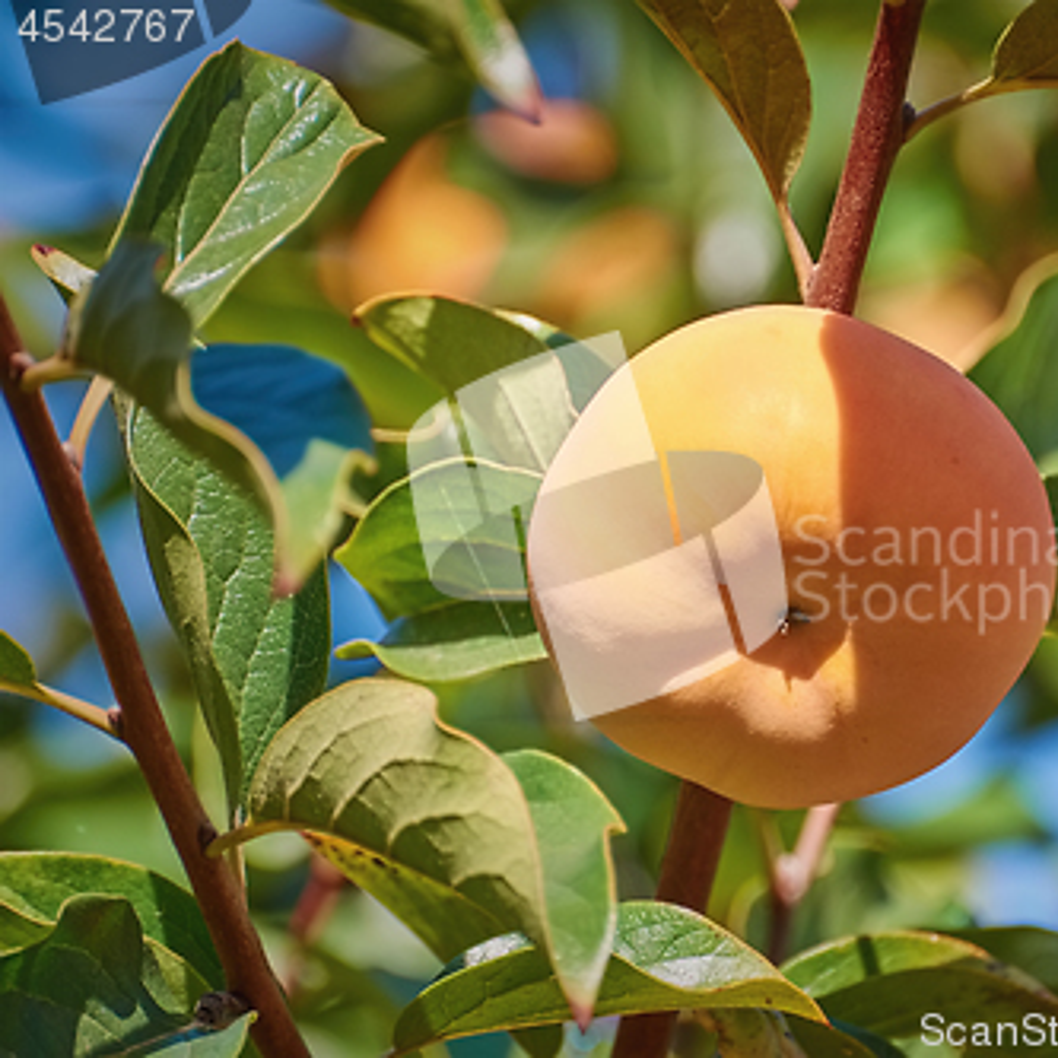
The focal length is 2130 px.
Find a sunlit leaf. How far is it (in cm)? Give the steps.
Location: (630, 983)
Opposite edges: (398, 1018), (770, 964)
Size in the image = sqrt((770 - 398)^2 + (1018 - 964)^2) = 376 px
Actual size: about 5.4 cm
Distance from the camera = focal length * actual size / size in the image = 2130 * 5.4 / 376 = 30.6 cm
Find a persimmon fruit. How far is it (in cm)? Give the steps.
Location: (849, 554)
Opposite edges: (830, 312), (856, 795)
Size in the image = sqrt((856 - 830)^2 + (795 - 312)^2) = 484 px
Actual size: about 6.7 cm
Distance from the camera = focal length * actual size / size in the image = 2130 * 6.7 / 484 = 29.5 cm
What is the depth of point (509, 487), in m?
0.345
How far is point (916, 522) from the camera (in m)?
0.290
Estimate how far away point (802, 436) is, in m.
0.289
